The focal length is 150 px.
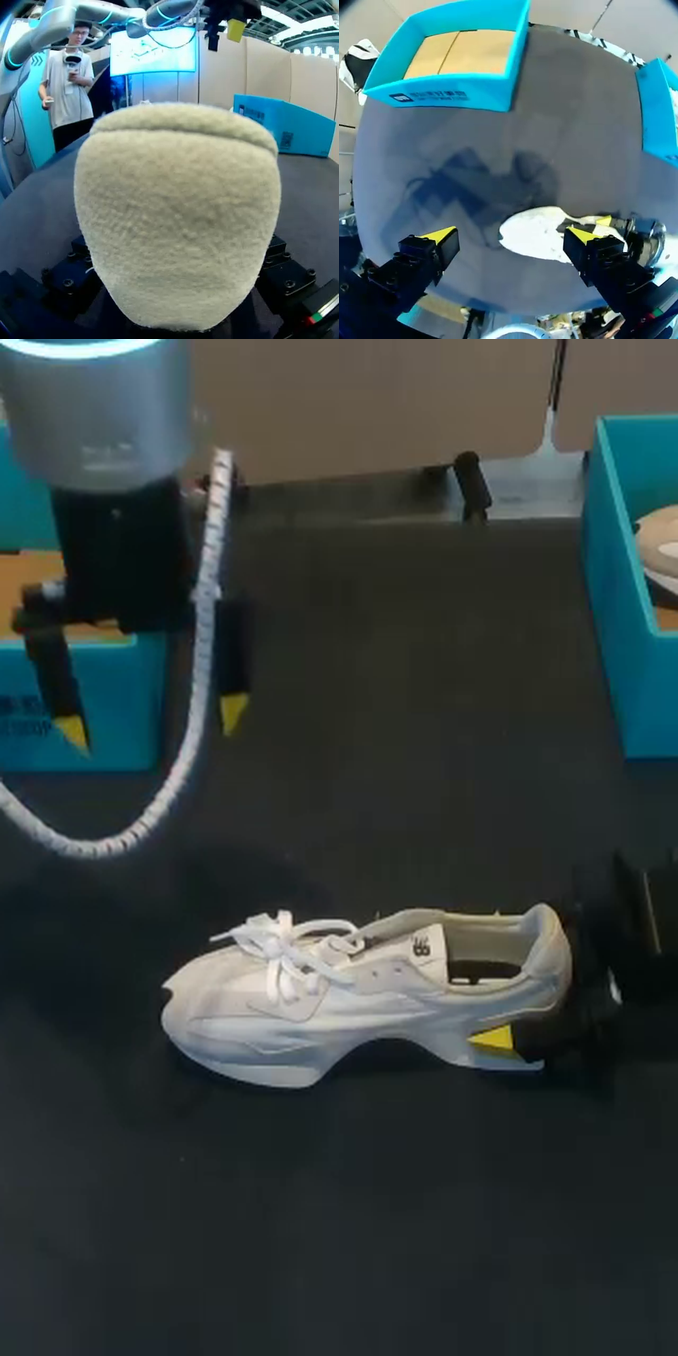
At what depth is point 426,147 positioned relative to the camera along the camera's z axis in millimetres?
332

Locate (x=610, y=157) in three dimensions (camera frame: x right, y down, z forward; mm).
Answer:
(258, -31, 318)

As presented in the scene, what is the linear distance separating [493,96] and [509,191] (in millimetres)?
202

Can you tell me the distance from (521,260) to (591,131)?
374 mm

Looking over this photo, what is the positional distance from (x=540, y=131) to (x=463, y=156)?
18.2 cm

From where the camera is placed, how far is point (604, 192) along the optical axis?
322 millimetres

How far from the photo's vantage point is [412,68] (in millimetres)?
320

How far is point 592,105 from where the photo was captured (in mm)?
315

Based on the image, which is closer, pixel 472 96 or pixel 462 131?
pixel 472 96

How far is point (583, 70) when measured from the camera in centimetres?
31.1

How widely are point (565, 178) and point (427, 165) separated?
33.6 cm

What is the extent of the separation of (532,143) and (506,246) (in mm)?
228

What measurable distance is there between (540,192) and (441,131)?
0.274 m

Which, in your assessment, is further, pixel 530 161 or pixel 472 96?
pixel 530 161

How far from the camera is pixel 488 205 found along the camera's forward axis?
0.332 meters

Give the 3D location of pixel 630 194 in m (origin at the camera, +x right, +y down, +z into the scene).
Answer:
(0.348, 0.068, 0.319)

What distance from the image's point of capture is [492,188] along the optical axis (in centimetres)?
33.1

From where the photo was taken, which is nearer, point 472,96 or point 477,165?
point 472,96

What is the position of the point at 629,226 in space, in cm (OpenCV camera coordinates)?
(28.1, 13.1, 24.4)

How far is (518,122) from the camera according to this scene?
0.323m

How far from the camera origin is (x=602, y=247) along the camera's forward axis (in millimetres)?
62
